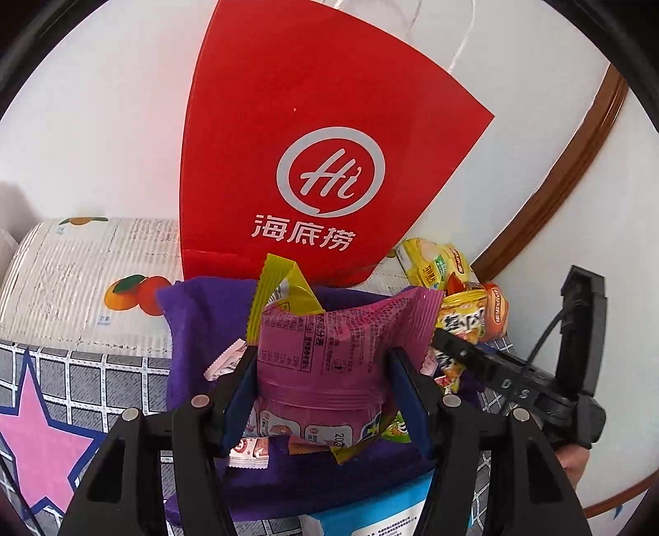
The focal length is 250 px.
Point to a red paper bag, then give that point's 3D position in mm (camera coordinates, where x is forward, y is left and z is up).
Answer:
(313, 136), at (149, 8, 100)

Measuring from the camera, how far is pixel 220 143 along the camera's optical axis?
13.7 cm

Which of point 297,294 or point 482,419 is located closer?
point 482,419

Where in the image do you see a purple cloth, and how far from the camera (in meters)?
(198,313), 0.198 meters

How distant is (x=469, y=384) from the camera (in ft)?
0.899

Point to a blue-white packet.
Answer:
(371,511)

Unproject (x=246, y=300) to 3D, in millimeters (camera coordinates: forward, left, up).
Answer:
(232, 75, -14)

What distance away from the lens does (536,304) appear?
0.487 metres

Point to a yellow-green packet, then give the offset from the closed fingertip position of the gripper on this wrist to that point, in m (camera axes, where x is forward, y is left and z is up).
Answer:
(284, 293), offset (-0.012, 0.019, 0.031)

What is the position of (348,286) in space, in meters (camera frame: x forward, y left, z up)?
(0.325, -0.029, 0.000)

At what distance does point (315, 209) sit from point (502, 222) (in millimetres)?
558

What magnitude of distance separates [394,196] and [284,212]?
9.8 centimetres

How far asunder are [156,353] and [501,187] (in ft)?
2.048

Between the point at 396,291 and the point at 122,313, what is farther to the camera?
the point at 396,291

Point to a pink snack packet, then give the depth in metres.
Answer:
(325, 351), 0.099 metres

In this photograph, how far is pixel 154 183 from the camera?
240 millimetres

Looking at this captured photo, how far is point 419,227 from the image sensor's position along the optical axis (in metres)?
0.447

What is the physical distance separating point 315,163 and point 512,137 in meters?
0.408

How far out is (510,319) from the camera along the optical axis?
1.835ft

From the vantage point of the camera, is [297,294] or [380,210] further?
[380,210]

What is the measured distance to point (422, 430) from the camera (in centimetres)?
6.8

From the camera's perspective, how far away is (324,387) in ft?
0.327
